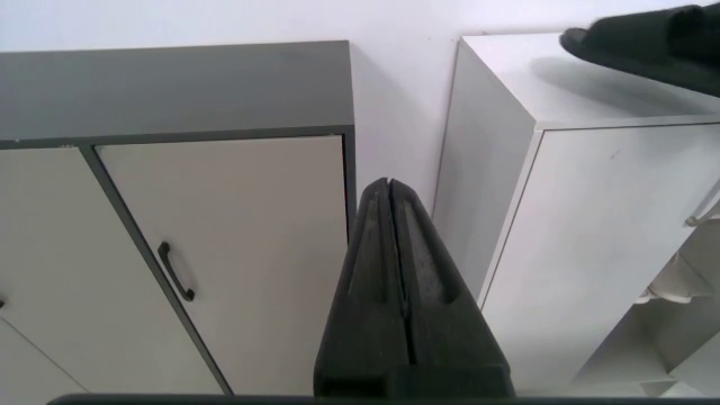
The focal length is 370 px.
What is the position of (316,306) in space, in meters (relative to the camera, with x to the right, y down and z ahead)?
(-0.060, 0.135, 0.509)

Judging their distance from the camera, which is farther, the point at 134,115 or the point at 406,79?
the point at 406,79

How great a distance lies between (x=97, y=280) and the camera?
45.4cm

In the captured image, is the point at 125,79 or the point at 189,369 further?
the point at 189,369

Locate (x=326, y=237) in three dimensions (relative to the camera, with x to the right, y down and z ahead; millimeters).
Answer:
(-38, 33, 425)

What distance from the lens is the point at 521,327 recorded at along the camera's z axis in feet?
1.837

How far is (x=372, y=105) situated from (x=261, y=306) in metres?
0.348

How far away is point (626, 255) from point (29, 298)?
76.2 cm

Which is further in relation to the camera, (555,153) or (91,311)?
(91,311)

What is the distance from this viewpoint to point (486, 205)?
0.446 meters

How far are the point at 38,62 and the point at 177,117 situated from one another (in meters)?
0.300

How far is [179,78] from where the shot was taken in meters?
0.452

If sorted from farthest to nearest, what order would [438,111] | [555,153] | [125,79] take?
[438,111], [125,79], [555,153]

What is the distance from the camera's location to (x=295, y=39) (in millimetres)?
523

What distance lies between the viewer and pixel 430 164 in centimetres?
66.5

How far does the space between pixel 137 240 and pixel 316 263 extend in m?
0.204

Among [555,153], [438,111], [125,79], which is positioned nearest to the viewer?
[555,153]

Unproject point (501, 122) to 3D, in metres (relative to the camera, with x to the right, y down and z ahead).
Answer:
(0.153, -0.095, 0.397)

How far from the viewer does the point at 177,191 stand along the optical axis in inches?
14.70

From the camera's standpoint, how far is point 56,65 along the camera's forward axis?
1.613ft

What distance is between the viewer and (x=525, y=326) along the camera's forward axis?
55.8cm

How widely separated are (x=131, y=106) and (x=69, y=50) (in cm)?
23.8

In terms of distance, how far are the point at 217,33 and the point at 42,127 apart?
9.99 inches
